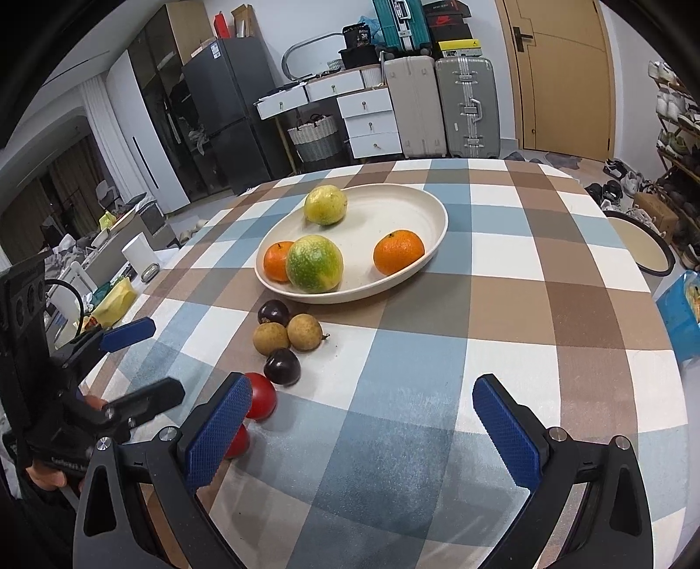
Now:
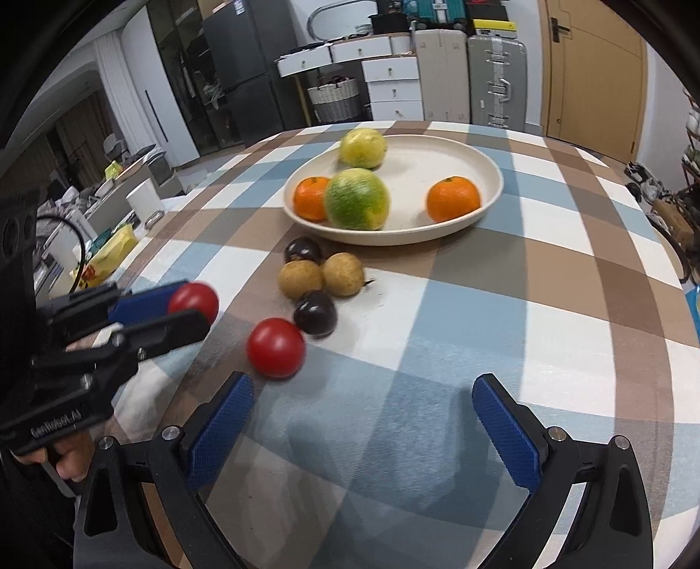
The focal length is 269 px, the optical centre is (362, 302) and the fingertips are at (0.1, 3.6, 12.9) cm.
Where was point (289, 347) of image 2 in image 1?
[262, 395]
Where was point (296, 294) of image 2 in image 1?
[267, 352]
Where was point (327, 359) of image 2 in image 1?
[294, 403]
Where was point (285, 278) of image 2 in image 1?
[257, 339]
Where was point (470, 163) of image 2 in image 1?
[423, 207]
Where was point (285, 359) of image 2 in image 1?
[260, 405]
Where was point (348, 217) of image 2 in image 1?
[305, 282]
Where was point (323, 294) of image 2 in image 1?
[288, 351]
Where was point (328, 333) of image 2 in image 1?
[294, 382]
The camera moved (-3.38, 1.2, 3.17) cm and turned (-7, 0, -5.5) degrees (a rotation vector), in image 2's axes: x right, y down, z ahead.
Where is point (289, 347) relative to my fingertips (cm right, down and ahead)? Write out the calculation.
Same point in image 1: (262, 395)
Lens distortion: too large to triangulate
Depth ≈ 13.6 cm
Right of the camera ≈ -3.9 cm
Down from the camera ≈ 2.4 cm
From the fingertips = (right, down, depth) - fingertips = (-3.9, 2.4, 13.6) - (0.1, 3.6, 12.9) = (-4.0, -1.2, 0.7) cm
Between the fingers? maybe
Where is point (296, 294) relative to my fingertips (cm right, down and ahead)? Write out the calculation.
Same point in image 1: (267, 352)
Lens distortion: too large to triangulate
Depth ≈ 16.9 cm
Right of the camera = (x - centre x) · depth / focal length = (296 - 362) · 16.9 / 269 = -4.1 cm
Down from the camera = (y - centre y) · depth / focal length = (294 - 302) · 16.9 / 269 = -0.5 cm
From the fingertips = (right, down, depth) - fingertips = (-4.1, -0.5, 16.9) - (0.1, 3.6, 12.9) = (-4.2, -4.1, 4.0) cm
Between the fingers? no
